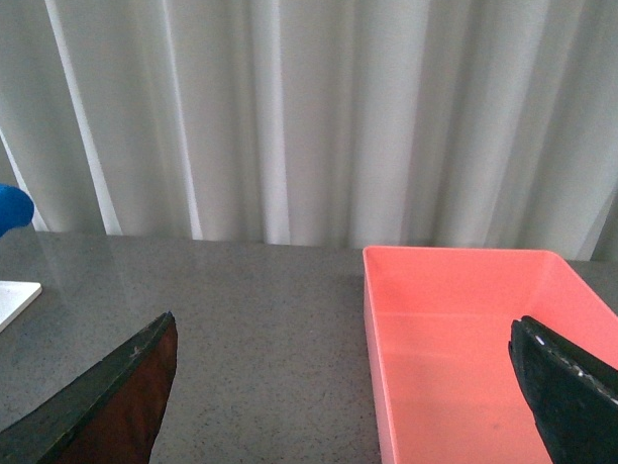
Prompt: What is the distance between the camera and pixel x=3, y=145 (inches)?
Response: 26.0 inches

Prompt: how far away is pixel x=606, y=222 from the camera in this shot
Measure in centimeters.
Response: 64.5 centimeters

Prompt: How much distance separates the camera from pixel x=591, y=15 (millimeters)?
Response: 533 millimeters

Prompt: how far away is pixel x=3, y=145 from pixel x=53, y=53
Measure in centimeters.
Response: 18.4 centimeters

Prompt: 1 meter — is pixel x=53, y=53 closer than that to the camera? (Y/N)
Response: Y

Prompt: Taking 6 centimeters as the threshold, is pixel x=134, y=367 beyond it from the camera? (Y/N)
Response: Y

